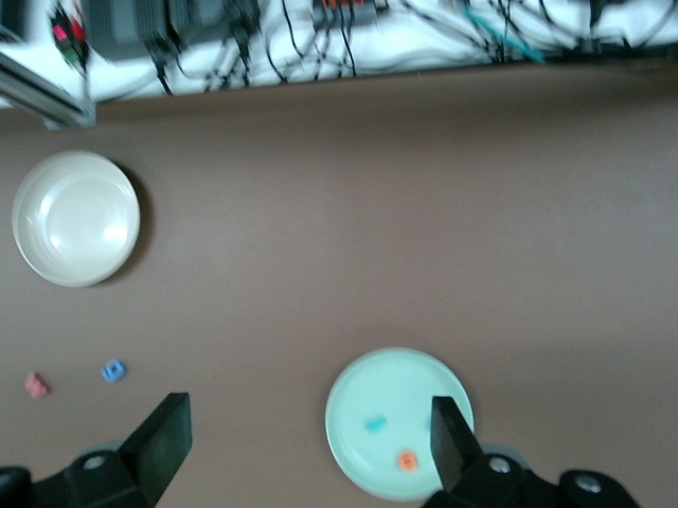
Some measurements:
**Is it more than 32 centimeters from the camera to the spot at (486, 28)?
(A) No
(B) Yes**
B

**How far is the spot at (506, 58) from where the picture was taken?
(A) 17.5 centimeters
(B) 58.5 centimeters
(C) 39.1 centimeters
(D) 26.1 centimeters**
B

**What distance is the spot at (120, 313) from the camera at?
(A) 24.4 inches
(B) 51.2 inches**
A

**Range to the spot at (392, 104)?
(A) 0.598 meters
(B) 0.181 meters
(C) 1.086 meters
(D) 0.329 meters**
A

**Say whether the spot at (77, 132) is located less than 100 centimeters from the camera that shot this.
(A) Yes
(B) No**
A

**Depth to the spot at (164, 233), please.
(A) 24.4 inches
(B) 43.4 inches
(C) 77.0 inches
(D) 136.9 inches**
A

